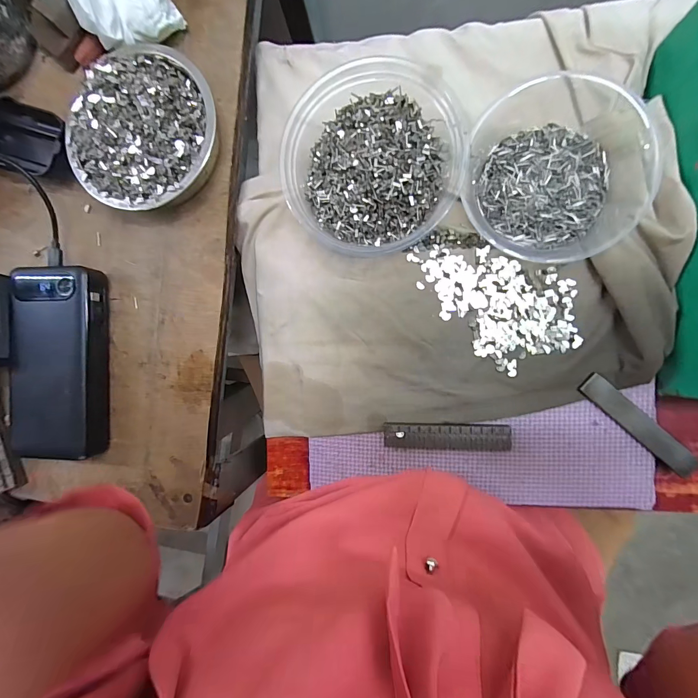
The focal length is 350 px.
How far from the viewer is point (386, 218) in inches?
10.30

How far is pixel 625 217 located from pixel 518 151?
8.8 centimetres

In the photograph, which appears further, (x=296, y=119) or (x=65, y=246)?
(x=65, y=246)

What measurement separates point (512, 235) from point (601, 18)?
7.42 inches

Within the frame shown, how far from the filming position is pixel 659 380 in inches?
10.20

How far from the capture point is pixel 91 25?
267mm

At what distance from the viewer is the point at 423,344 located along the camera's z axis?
28.3 centimetres

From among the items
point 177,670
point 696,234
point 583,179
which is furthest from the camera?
point 583,179

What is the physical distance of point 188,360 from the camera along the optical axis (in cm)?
28.6

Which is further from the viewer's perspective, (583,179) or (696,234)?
(583,179)

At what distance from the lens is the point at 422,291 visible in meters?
0.283

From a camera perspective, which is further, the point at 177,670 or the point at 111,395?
the point at 111,395

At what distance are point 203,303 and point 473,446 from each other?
24.7 centimetres

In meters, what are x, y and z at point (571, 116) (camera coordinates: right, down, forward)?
(0.175, -0.183, 0.272)

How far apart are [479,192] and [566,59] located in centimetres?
12.9

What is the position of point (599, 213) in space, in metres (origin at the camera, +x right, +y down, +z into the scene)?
(0.182, -0.099, 0.251)

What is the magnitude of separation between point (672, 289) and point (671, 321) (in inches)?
0.93

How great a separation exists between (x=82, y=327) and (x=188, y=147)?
0.535 ft

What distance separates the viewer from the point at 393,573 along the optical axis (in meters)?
0.167

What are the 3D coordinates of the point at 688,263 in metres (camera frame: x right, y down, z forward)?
(0.226, -0.057, 0.230)

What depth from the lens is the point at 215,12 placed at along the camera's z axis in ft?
0.926

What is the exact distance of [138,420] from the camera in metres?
0.290

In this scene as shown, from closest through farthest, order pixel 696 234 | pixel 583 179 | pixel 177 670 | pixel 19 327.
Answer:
pixel 177 670
pixel 696 234
pixel 583 179
pixel 19 327
